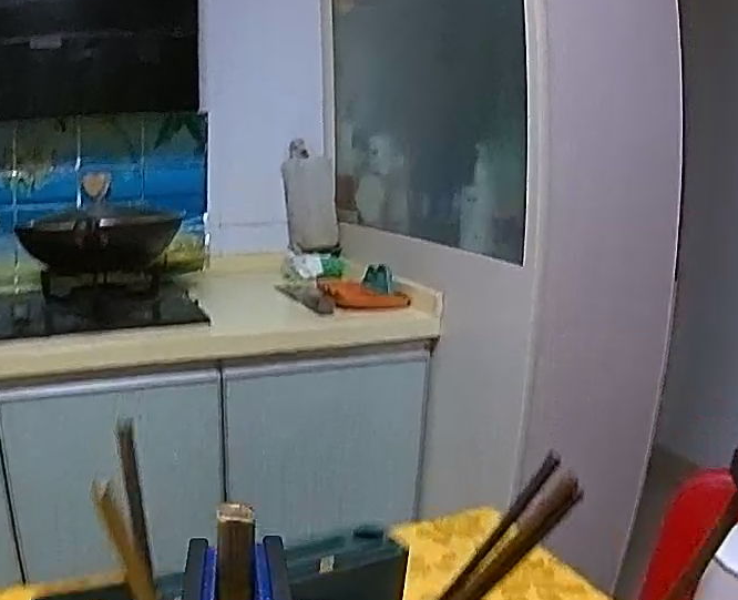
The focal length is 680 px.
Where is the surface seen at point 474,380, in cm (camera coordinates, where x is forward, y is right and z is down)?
(112.1, 17.7, 12.9)

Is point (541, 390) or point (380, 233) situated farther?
point (380, 233)

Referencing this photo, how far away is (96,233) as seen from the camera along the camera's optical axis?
106.4cm

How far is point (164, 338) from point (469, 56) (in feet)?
2.225

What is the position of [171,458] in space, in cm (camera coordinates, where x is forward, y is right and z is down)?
(105.9, -32.0, 25.7)

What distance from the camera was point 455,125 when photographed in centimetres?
114.8

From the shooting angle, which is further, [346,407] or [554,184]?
[346,407]

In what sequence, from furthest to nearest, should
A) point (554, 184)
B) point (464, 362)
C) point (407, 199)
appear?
point (407, 199), point (464, 362), point (554, 184)

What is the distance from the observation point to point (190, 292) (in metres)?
1.364

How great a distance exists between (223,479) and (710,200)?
191.3 centimetres

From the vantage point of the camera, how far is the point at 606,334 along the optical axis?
3.394 ft

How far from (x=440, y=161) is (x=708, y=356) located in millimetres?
1546

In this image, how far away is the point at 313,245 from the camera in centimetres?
157.6

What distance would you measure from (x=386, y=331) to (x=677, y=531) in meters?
0.586

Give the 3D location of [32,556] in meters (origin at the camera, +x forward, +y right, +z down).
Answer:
(0.986, -0.555, 0.425)

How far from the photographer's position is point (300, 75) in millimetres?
1605

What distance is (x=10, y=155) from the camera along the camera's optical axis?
53.07 inches

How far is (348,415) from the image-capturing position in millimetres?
1185

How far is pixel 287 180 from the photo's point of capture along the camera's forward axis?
1581 millimetres

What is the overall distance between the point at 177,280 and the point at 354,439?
0.567m

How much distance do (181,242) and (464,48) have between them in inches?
31.48

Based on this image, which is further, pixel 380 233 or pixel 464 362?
pixel 380 233

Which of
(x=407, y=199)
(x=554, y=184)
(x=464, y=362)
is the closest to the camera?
(x=554, y=184)
